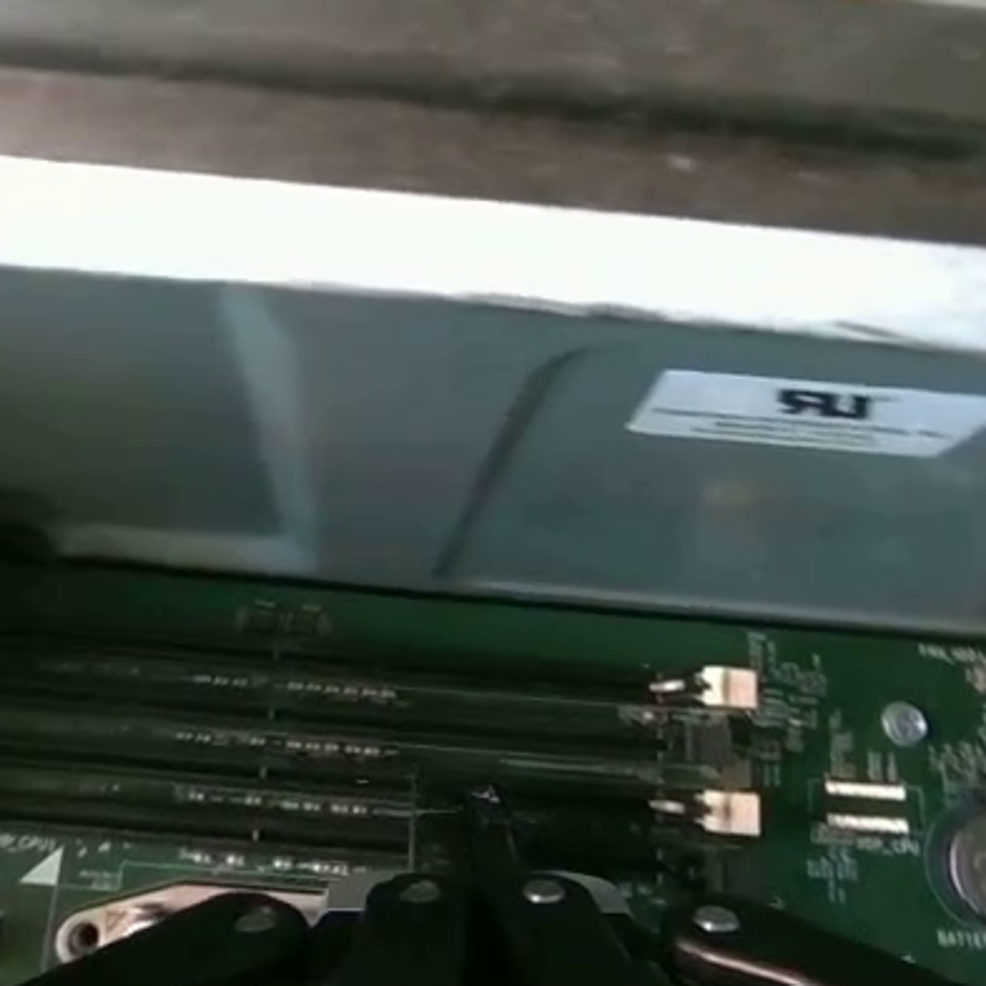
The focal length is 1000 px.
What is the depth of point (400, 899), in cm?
10.7
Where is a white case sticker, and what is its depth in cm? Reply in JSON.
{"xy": [768, 410], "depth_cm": 8.9}
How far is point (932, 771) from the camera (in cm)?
18.5
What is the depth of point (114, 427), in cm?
11.8
